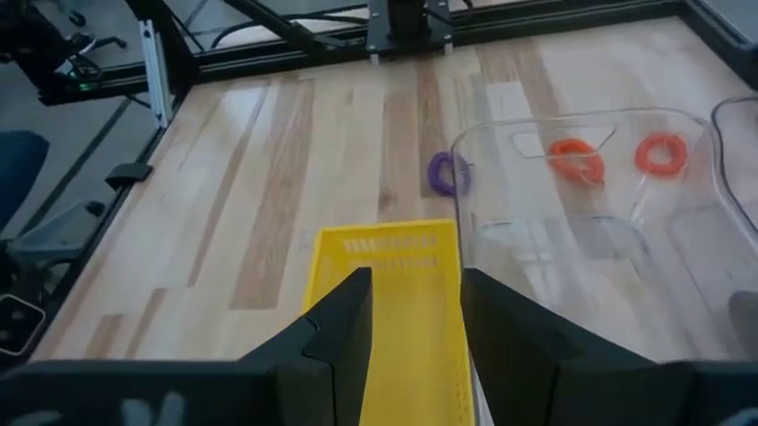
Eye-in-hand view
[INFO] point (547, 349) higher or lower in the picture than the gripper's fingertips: lower
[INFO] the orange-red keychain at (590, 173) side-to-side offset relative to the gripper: 0.192 metres to the right
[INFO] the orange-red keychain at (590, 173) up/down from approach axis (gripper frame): 0.036 metres down
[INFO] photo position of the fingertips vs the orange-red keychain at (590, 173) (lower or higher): lower
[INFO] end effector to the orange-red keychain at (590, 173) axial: 0.267 metres
